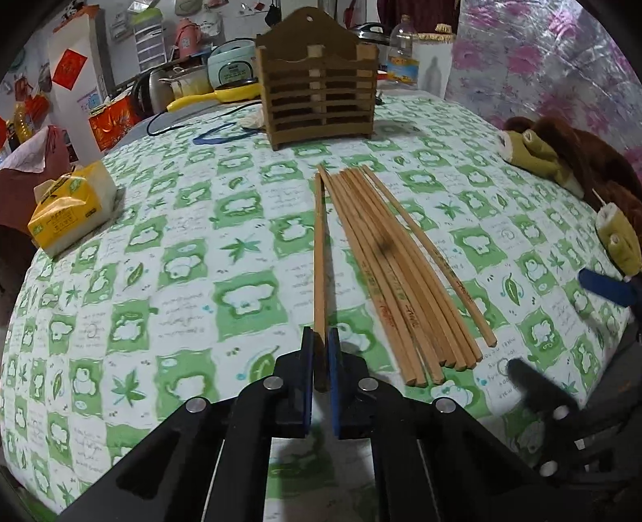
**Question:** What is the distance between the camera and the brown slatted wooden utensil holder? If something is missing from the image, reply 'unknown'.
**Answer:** 25.4 cm

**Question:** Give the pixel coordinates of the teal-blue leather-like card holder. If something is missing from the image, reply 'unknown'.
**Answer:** unknown

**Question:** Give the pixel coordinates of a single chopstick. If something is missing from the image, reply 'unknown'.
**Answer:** (320, 256)

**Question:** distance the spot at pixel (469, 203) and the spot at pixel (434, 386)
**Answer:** 18.9 cm

